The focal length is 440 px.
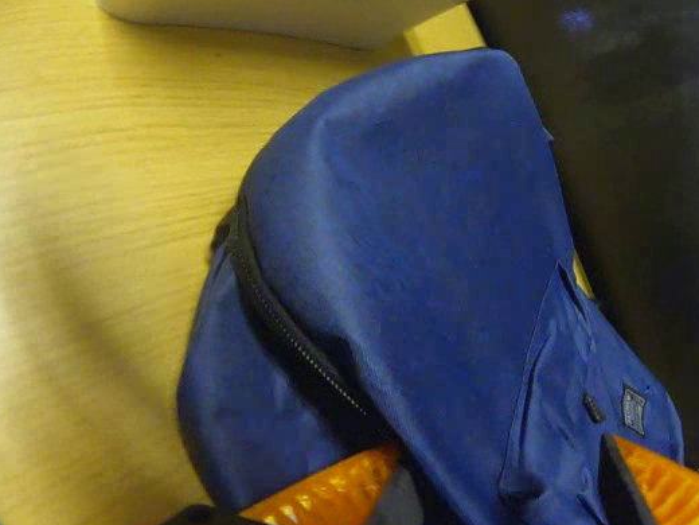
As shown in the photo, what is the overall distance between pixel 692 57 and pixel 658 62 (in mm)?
40

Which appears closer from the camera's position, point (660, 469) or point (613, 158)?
point (660, 469)

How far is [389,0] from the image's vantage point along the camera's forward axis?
0.204 meters

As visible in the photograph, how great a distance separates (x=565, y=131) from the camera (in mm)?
422

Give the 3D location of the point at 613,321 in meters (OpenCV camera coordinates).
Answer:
(0.312, 0.084, 0.444)

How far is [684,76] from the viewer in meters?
0.301

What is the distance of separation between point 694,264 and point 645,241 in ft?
0.209

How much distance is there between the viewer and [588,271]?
1.484ft

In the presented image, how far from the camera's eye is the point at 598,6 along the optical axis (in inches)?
13.51

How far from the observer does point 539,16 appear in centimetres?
40.0

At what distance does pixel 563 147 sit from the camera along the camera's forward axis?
1.408 feet

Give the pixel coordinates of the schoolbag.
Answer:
[424, 232]

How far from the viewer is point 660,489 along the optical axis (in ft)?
0.251

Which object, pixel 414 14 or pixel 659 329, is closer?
pixel 414 14

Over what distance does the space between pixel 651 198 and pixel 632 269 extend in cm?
9.9

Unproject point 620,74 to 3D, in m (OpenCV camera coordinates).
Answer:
(0.267, -0.236, 0.354)

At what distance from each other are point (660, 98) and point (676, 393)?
416mm
